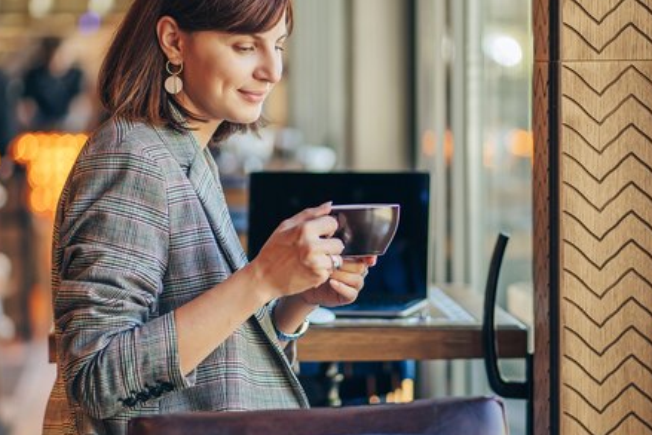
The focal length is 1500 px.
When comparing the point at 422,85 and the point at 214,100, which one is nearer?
the point at 214,100

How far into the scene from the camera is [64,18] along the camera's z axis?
1671 cm

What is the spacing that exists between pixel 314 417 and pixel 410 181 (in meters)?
1.26

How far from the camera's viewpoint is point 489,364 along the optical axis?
284 centimetres

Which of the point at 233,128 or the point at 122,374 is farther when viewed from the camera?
the point at 233,128

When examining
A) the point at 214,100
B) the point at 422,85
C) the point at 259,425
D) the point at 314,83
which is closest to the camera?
the point at 259,425

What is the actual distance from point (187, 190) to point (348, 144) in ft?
13.4

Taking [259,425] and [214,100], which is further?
[214,100]

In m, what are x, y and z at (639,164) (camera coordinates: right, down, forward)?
(0.54, -0.09, 2.56)

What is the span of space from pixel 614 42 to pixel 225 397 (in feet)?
3.11

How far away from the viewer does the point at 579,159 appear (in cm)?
256

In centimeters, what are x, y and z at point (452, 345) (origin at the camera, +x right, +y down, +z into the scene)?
(25, 25, 300)

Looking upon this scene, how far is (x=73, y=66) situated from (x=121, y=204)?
38.1 ft

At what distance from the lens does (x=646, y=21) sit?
2533mm

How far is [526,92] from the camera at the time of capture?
363 cm

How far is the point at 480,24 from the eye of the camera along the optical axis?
4405 mm

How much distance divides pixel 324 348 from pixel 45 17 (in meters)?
14.2

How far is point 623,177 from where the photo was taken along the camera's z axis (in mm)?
2566

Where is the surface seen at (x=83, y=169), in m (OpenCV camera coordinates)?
(-0.33, -0.06, 2.05)

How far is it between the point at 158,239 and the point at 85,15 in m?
14.9

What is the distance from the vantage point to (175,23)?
6.99ft

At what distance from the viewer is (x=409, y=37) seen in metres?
5.88

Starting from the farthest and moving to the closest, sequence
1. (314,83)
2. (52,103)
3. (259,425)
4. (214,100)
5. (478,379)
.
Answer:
(52,103)
(314,83)
(478,379)
(214,100)
(259,425)
